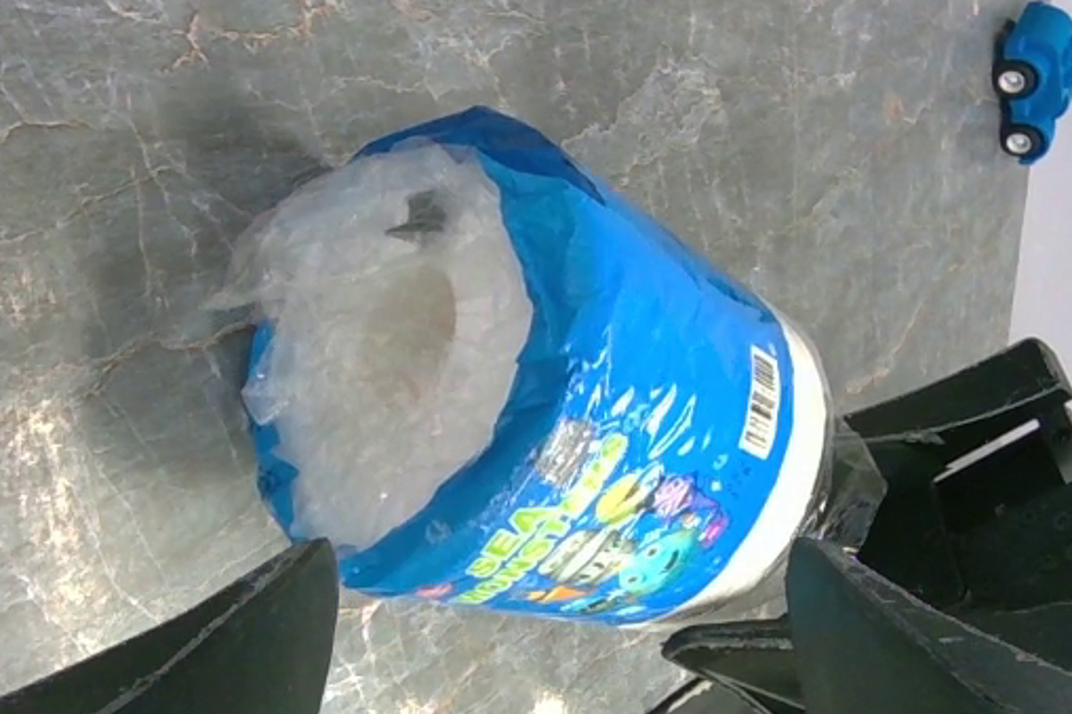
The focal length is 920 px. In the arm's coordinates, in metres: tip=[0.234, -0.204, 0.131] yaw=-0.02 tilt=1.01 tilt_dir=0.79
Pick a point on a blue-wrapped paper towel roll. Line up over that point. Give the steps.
Blue-wrapped paper towel roll: pixel (542, 418)
Where the gripper would land: (381, 504)
Offset right in the picture ≈ 0.019 m
Offset up in the picture ≈ 0.018 m
Picture right, in the arm's axes = (cos(yaw), sin(yaw)) = (cos(-0.02), sin(-0.02)) = (1.000, -0.020)
Picture up, in the arm's axes = (-sin(yaw), cos(yaw)) = (0.020, 1.000)
Move = offset right × picture right + offset up × picture up = 0.019 × (1.000, -0.020) + 0.018 × (0.020, 1.000) = (0.019, 0.018) m
New position = tip + move = (0.234, -0.204) + (0.019, 0.018) = (0.253, -0.186) m
Distance to move = √(0.019² + 0.018²) = 0.026 m
Already lined up (within 0.02 m)? 0.026 ≥ 0.02, so no
